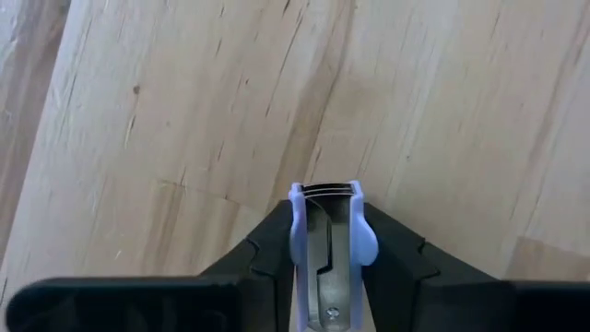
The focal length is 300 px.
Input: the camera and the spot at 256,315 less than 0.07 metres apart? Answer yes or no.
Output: Yes.
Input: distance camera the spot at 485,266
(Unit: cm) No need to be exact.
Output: I'd estimate 11 centimetres.
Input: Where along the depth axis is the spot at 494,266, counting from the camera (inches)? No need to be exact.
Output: It's roughly 4 inches from the lens.
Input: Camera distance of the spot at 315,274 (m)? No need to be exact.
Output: 0.09 metres from the camera.
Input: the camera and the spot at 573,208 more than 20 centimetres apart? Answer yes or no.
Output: No.
